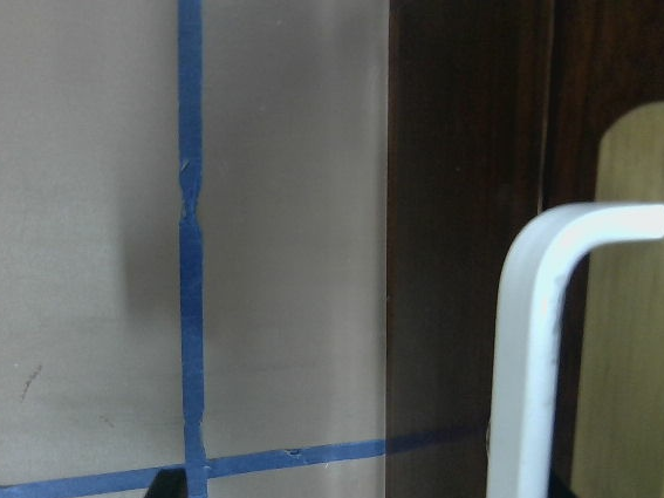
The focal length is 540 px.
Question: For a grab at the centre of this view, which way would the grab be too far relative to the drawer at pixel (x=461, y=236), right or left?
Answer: Left

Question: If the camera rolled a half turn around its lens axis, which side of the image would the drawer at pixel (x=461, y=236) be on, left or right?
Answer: Left

